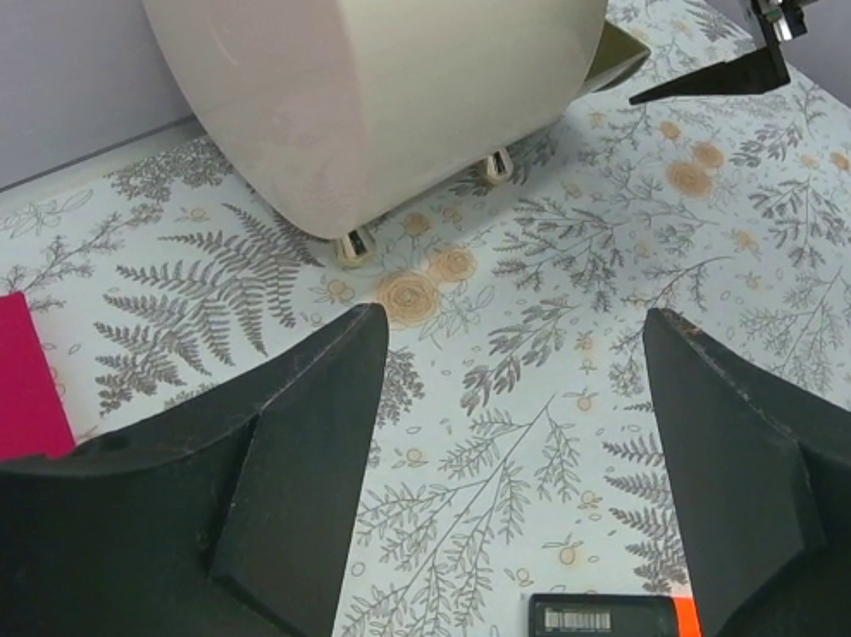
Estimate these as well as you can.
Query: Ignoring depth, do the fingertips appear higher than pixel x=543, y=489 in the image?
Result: yes
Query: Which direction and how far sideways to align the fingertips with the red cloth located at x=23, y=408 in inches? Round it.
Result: 9 in left
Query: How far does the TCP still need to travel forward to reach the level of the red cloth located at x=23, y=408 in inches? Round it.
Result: 2 in
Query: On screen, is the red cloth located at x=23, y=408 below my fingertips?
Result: yes
